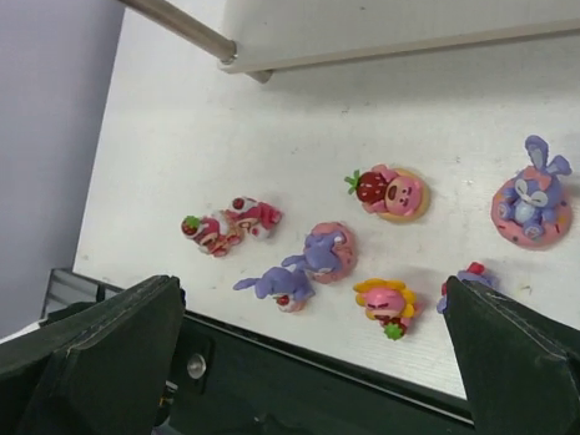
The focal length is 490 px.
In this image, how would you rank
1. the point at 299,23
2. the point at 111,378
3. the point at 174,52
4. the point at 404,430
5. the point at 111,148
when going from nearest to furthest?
the point at 111,378 < the point at 404,430 < the point at 299,23 < the point at 174,52 < the point at 111,148

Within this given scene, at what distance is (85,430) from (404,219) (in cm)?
41.0

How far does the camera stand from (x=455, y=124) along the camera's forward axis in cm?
46.4

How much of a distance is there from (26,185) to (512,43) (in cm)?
71.2

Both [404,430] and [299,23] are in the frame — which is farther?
[299,23]

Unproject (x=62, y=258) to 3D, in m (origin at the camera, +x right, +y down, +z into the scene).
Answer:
(-0.380, 0.069, 0.841)

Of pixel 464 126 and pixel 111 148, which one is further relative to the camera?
pixel 111 148

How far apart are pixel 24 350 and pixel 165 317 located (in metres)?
0.051

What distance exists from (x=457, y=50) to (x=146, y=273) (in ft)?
1.630

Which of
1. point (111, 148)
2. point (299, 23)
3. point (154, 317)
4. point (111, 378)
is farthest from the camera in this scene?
point (111, 148)

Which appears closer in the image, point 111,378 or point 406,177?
point 111,378

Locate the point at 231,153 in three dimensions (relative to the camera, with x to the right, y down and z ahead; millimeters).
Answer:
(-75, -82, 636)

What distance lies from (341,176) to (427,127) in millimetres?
106

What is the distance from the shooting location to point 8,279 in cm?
78.0

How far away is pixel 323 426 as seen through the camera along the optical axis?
50.5cm

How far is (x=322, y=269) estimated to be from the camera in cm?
48.2

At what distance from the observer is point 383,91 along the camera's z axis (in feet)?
1.691

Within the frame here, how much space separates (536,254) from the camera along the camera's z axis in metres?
0.408

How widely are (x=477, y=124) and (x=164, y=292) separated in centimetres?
39.7

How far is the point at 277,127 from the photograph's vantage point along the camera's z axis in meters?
0.596

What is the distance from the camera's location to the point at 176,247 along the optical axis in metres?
0.674

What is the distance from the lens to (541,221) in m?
0.385

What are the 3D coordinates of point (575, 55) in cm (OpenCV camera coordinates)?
(24.9, -14.1, 40.7)
